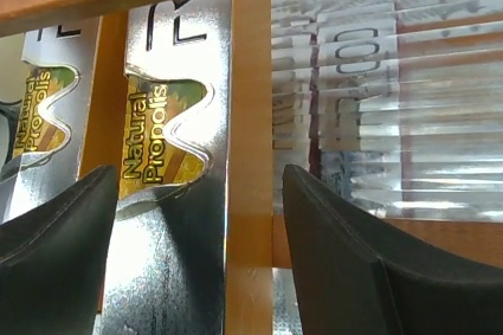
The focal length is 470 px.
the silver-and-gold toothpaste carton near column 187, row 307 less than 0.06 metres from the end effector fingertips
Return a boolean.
true

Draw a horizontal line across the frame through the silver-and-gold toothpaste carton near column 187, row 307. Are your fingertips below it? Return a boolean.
false

